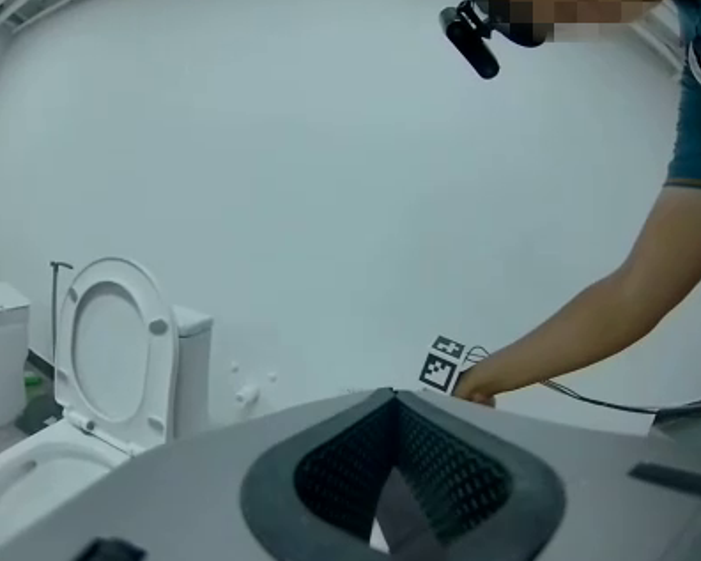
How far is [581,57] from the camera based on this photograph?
0.754 meters

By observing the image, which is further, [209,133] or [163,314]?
[209,133]

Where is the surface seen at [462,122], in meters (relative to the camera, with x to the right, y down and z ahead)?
(0.408, -0.591, 0.834)

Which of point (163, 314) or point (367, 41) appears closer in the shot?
point (163, 314)

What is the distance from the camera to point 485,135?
82.9 centimetres

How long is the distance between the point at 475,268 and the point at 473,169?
1.196ft

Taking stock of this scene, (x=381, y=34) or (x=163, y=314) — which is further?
(x=381, y=34)

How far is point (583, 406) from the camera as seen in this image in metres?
0.838

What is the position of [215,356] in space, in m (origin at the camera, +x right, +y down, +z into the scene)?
(-0.508, 0.287, 0.955)

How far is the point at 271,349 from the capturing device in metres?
0.934

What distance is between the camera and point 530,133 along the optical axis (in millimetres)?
812

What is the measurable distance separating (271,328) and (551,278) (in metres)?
1.049

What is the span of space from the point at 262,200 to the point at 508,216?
890mm

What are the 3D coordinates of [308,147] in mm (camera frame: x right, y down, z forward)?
(-158, -470, 886)

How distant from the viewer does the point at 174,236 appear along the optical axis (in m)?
0.946

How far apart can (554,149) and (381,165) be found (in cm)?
72.9

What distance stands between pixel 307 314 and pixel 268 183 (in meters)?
0.480

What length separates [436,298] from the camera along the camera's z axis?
876mm

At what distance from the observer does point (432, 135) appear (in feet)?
2.778

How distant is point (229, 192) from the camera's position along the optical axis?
0.919 meters

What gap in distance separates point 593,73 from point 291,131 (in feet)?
4.909
